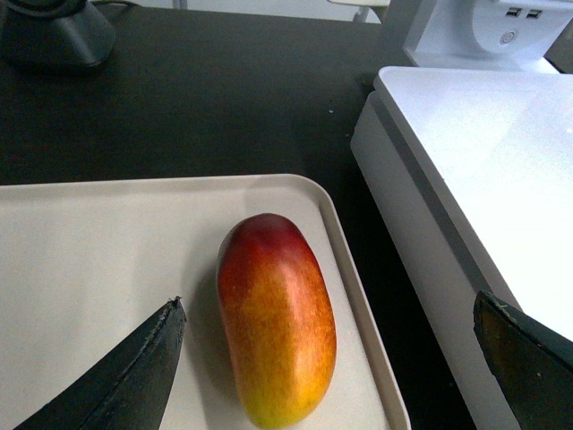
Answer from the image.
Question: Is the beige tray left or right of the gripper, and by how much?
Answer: left: 15.0 cm

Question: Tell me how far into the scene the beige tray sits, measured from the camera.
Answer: roughly 23.7 cm

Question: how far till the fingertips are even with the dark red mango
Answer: roughly 4.8 cm

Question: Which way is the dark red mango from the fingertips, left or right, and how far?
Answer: left: 1.8 cm

